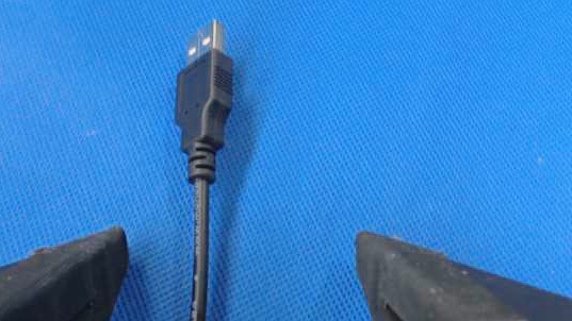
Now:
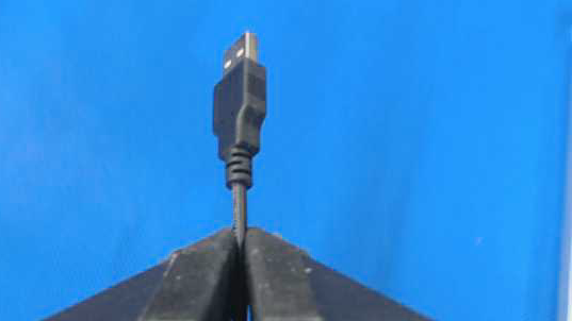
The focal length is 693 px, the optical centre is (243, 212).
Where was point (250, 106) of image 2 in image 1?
moved
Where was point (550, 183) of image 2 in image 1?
out of view
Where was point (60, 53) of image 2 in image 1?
out of view
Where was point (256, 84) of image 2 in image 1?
moved
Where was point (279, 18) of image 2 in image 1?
out of view
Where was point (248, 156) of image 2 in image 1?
moved
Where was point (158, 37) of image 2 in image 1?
out of view
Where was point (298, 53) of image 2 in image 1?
out of view
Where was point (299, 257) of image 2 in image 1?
on the gripper
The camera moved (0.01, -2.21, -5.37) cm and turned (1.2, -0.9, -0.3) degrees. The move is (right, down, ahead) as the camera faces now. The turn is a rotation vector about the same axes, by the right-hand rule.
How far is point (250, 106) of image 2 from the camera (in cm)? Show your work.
Same point in image 1: it moved, so can't triangulate
Estimated depth: about 14.9 cm
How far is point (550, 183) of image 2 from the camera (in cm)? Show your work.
Same point in image 1: out of view, so can't triangulate
Estimated depth: about 25.1 cm
